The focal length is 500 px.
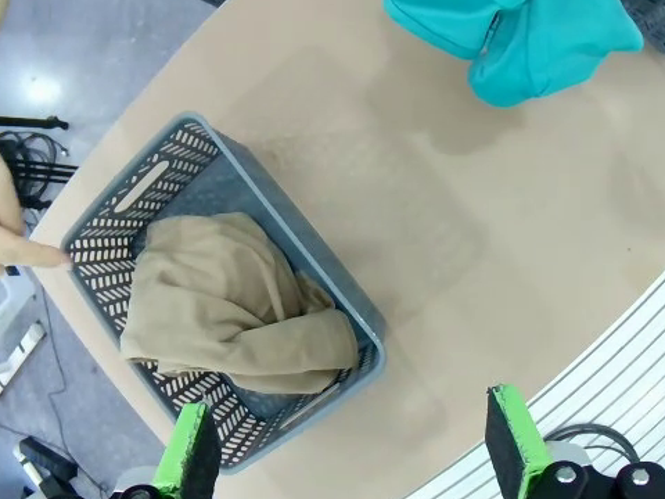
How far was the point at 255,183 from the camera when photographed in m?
0.45

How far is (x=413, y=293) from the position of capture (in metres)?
0.55

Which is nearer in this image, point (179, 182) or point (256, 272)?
point (256, 272)

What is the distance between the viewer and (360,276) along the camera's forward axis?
55.5 cm

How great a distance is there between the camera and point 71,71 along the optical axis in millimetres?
1600

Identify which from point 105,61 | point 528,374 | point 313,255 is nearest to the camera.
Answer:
point 313,255

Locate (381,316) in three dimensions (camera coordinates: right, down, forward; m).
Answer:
(0.054, 0.075, 0.551)

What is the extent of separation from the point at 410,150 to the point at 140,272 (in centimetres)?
31.3

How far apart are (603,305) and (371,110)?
341 mm

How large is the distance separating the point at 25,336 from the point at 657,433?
200.8cm

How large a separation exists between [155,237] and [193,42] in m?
0.26

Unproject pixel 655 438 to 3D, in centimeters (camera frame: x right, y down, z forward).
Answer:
(50.2, 29.6, 62.6)

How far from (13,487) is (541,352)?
2.39 m

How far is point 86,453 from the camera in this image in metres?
1.70

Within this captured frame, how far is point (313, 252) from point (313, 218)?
116 millimetres

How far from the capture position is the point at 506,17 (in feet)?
0.81

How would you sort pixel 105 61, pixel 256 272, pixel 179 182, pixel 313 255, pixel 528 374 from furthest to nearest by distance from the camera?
pixel 105 61 → pixel 179 182 → pixel 528 374 → pixel 256 272 → pixel 313 255

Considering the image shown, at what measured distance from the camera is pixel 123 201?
0.51 metres

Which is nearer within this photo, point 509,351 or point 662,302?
point 509,351

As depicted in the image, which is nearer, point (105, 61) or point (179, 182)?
point (179, 182)

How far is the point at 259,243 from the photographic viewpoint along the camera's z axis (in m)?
0.50

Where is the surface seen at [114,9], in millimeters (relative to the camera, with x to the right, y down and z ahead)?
(-791, -867, 1550)

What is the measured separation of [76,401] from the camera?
5.527 ft
